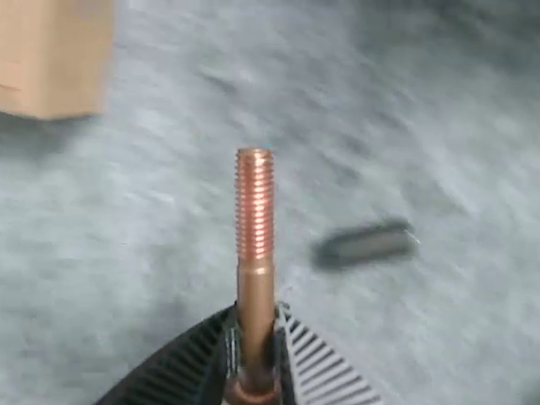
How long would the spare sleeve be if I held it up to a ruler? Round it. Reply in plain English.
In real life, the spare sleeve is about 2 in long.
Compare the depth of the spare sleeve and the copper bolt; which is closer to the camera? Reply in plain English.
In the comparison between the spare sleeve and the copper bolt, the closer to the camera is the copper bolt.
